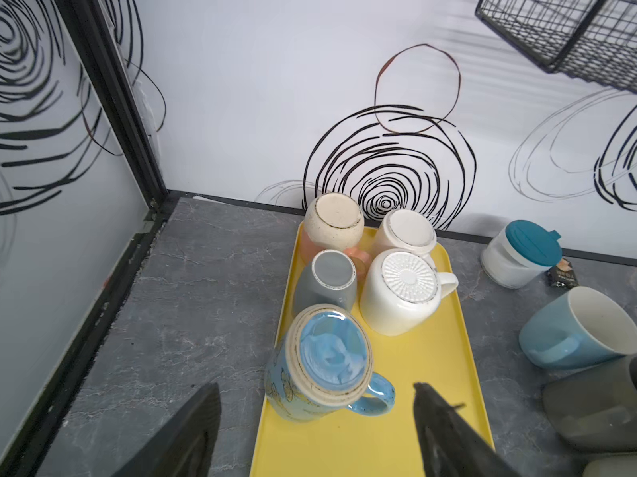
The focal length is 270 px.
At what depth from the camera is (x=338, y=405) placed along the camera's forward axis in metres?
0.213

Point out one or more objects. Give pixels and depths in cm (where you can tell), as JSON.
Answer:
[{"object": "yellow tray", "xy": [392, 413]}, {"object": "teal-lidded jar", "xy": [525, 252], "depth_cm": 41.2}, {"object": "blue patterned mug", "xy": [325, 363], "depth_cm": 22.5}]

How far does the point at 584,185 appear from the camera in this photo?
0.477 m

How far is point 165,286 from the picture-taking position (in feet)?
1.224

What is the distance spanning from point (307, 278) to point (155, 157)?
1.198 ft

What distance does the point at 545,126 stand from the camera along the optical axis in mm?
410

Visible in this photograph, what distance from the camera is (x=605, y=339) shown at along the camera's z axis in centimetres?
33.8

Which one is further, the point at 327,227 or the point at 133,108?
the point at 133,108

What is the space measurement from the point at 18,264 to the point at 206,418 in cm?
34.6

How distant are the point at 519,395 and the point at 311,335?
32.5cm

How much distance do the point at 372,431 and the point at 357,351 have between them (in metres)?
0.132

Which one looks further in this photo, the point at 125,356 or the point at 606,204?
the point at 606,204

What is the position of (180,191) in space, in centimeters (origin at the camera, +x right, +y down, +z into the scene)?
(-26.2, -8.3, 50.9)

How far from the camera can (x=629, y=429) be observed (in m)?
0.263

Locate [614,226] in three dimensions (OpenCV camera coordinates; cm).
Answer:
(59.1, -2.2, 53.5)

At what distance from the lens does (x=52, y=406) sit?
11.54 inches

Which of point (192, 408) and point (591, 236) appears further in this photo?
point (591, 236)

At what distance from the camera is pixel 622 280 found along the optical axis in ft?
1.711
